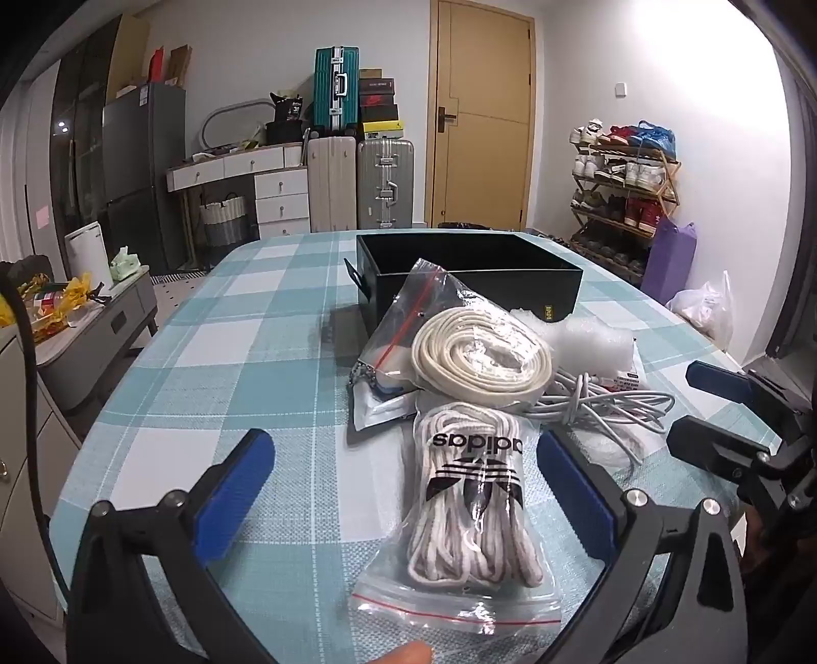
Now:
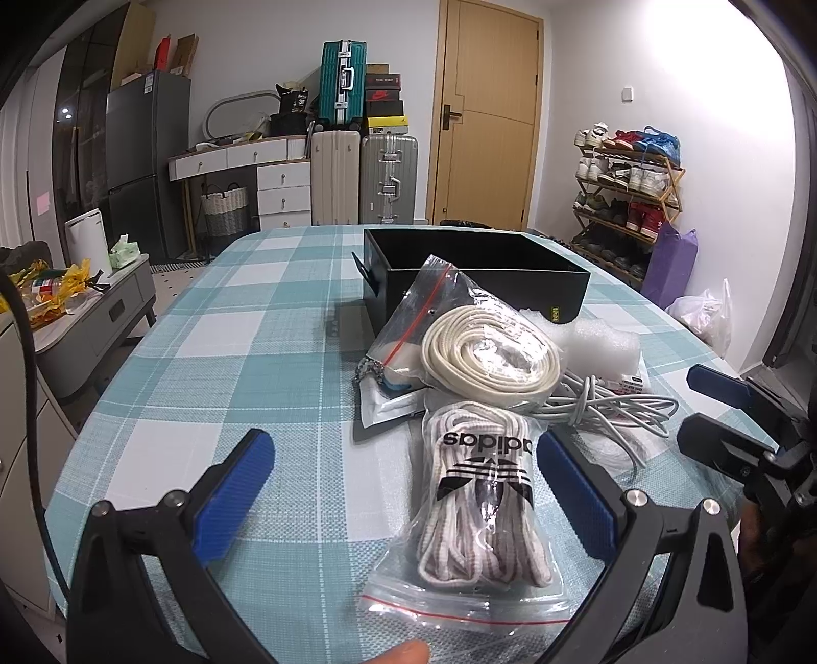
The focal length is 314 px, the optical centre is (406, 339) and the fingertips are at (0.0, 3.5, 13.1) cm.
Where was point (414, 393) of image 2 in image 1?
[406, 395]
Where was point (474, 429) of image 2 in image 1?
[464, 429]
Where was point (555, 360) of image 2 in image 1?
[546, 359]
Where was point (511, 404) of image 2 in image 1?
[502, 404]
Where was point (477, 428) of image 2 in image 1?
[467, 429]
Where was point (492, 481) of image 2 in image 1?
[481, 481]
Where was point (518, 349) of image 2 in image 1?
[507, 348]
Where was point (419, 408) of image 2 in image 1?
[411, 410]
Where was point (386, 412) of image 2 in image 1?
[378, 415]
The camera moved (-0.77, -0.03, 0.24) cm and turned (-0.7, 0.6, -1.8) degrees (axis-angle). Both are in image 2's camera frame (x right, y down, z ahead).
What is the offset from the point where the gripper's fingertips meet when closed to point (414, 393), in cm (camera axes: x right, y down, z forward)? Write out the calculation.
In image 1: (406, 395)
Lens distortion: small
With the camera's turn undone = (406, 395) rotated by (0.7, -0.6, 1.8) degrees = (401, 391)
Shift in x = 401 − 414 = -13 px
Pixels from centre = 401 − 406 = -5 px
Depth = (focal length × move right − pixels from centre × move ahead) ÷ shift = (314 × (-0.77) − (-5) × 0.24) ÷ (-13) = (-241.78 − (-1.2)) ÷ (-13) = -240.58 ÷ (-13) = 18.5 cm
Right of the camera = (x − centre x) × depth ÷ focal length = (414 − 406) × 18.5 ÷ 314 = 0.5 cm
Down from the camera = (y − centre y) × depth ÷ focal length = (393 − 339) × 18.5 ÷ 314 = 3.2 cm
Offset = (right, down, depth) − fingertips = (0.5, 3.2, 18.5) − (0.0, 3.5, 13.1) = (0.5, -0.3, 5.4) cm
Between the fingers? no
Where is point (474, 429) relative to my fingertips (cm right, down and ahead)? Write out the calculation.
In image 1: (464, 429)
Lens distortion: too large to triangulate
Estimated depth ≈ 14.6 cm
Right of the camera ≈ 3.3 cm
Down from the camera ≈ 4.4 cm
Offset = (right, down, depth) − fingertips = (3.3, 4.4, 14.6) − (0.0, 3.5, 13.1) = (3.3, 0.9, 1.5) cm
Between the fingers? maybe
